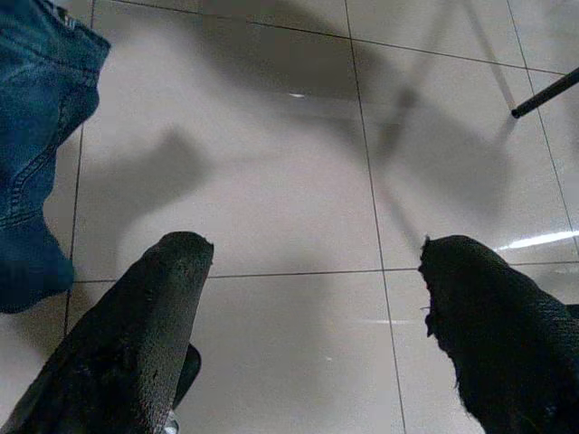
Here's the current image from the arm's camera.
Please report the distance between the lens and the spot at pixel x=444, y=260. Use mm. 92 millimeters
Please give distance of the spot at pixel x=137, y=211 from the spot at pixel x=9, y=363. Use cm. 29.3 centimeters
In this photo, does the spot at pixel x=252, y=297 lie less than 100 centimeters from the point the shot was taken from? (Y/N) Y
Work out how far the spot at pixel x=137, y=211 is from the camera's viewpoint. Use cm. 64.2 centimeters
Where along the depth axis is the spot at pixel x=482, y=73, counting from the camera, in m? 0.965 meters
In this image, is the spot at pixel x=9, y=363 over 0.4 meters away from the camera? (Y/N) Y
